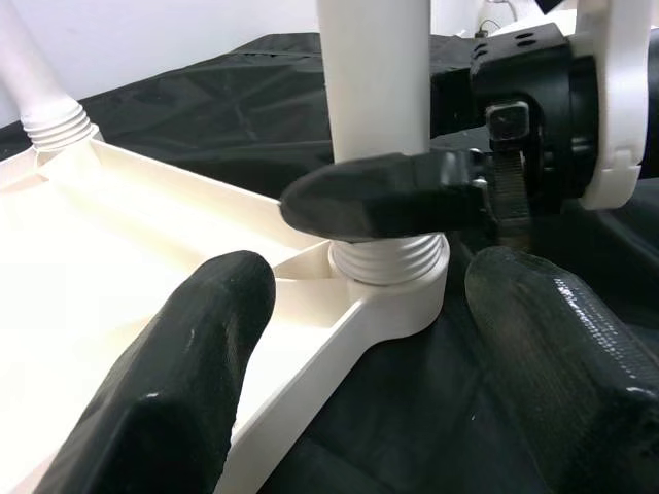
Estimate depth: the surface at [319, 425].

6.5 inches.

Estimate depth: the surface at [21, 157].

12.9 inches.

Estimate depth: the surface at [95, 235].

11.0 inches.

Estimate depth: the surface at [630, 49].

4.2 inches.

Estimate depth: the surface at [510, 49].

5.1 inches.

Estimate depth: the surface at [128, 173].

12.5 inches.

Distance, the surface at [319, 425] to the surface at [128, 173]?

9.8 inches.

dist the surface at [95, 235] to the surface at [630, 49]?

11.7 inches.

